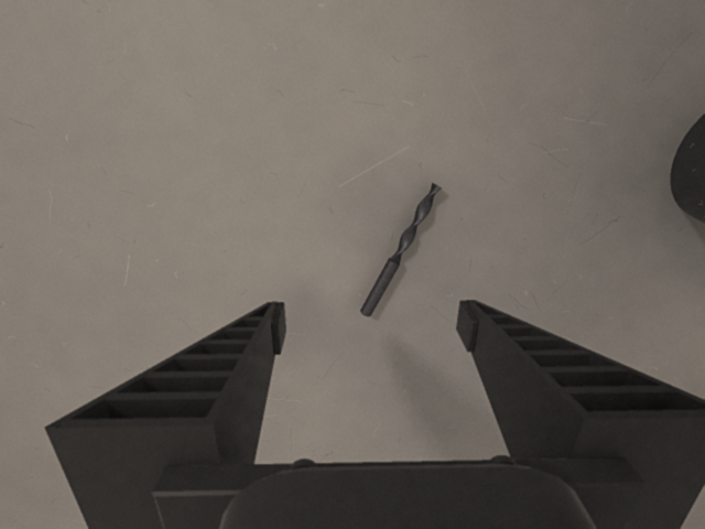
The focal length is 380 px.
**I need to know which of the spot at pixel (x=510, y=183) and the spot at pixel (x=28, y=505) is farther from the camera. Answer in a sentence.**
Between the spot at pixel (x=510, y=183) and the spot at pixel (x=28, y=505), the one lying at greater depth is the spot at pixel (x=28, y=505).

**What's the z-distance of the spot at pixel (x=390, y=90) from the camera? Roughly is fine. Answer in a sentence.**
From where the picture was taken, the spot at pixel (x=390, y=90) is about 16 cm away.

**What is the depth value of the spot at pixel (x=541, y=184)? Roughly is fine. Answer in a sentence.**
The spot at pixel (x=541, y=184) sits 17 cm from the camera.

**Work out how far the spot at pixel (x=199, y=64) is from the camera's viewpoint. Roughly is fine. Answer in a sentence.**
The camera is separated from the spot at pixel (x=199, y=64) by 15 cm.

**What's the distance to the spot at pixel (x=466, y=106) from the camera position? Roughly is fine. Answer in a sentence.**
The distance from the camera to the spot at pixel (x=466, y=106) comes out to 16 cm.

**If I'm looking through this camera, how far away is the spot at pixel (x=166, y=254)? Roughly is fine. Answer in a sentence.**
The spot at pixel (x=166, y=254) is at a depth of 18 cm.

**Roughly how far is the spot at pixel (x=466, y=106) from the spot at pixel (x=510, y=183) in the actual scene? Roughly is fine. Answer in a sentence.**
Measured in 3D, the distance from the spot at pixel (x=466, y=106) to the spot at pixel (x=510, y=183) is 4 cm.

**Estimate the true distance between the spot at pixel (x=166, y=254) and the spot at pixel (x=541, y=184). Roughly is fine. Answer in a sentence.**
distance from the spot at pixel (x=166, y=254) to the spot at pixel (x=541, y=184) is roughly 18 cm

